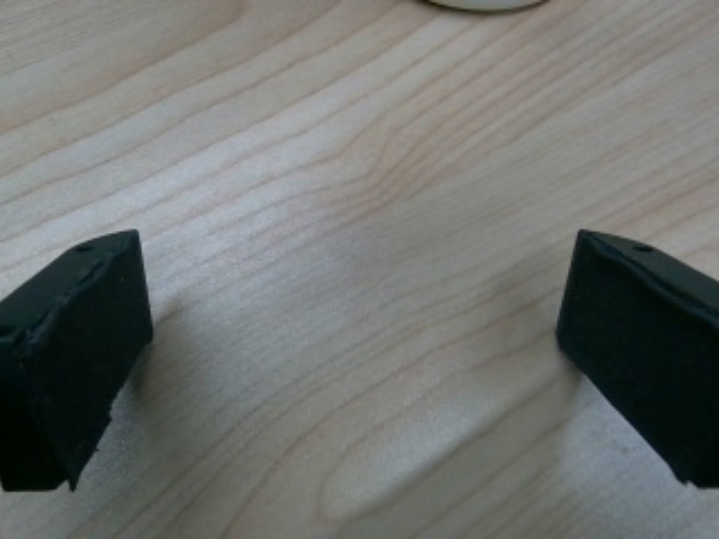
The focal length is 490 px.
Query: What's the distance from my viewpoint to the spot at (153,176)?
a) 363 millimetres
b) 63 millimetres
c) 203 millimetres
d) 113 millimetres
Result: d)
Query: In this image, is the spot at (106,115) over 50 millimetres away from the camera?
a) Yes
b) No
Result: a)
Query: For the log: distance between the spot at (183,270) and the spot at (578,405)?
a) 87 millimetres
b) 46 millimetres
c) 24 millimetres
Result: a)
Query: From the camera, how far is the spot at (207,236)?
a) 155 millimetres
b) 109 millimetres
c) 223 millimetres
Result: b)
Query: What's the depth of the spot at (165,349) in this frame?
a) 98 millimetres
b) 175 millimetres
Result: a)
